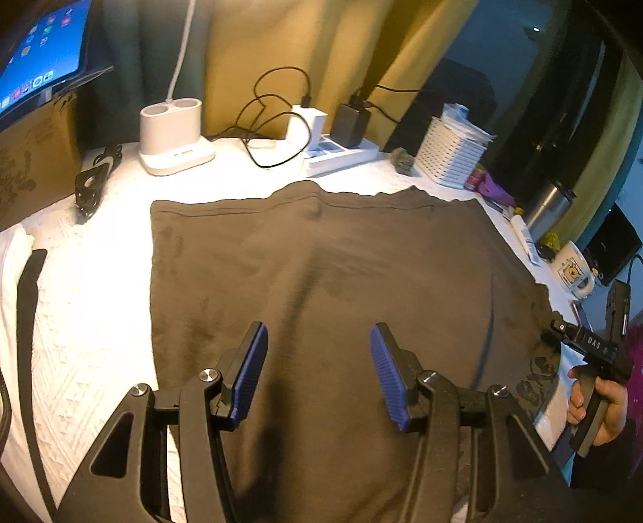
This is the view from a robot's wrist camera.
**Which is further into the scene, point (162, 85) or point (371, 365)?**
Point (162, 85).

**Which is further into the scene, point (288, 307) or point (524, 292)?**
Point (524, 292).

**Which is further into the scene, point (329, 129) or point (114, 262)?**
Point (329, 129).

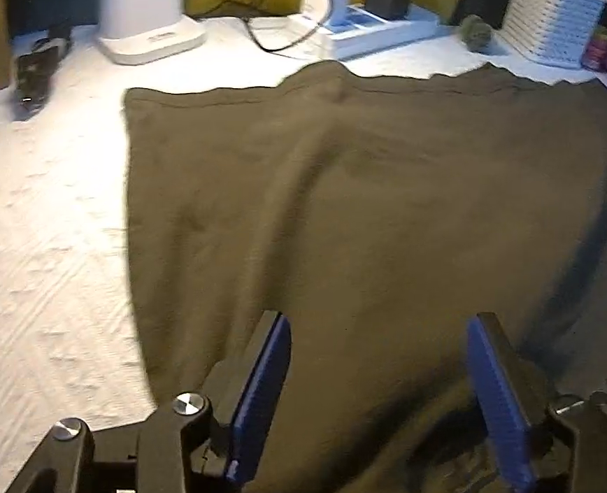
**Which is further into the scene, point (448, 479) or point (67, 105)?**
Point (67, 105).

**Which is further into the scene, point (515, 168) or point (401, 422)?**
Point (515, 168).

**Which is further into the scene, point (358, 80) or point (288, 448)?**
Point (358, 80).

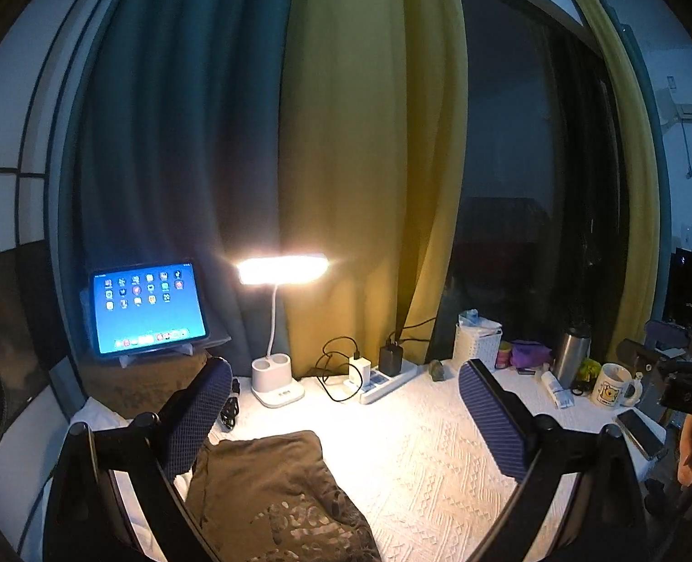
**Which is further into the scene, point (532, 105) or point (306, 471)?**
Point (532, 105).

**Which is further into the scene, point (211, 397) or point (298, 113)?**
Point (298, 113).

**Which is further into the scene, point (540, 296) or point (236, 270)?**
Point (540, 296).

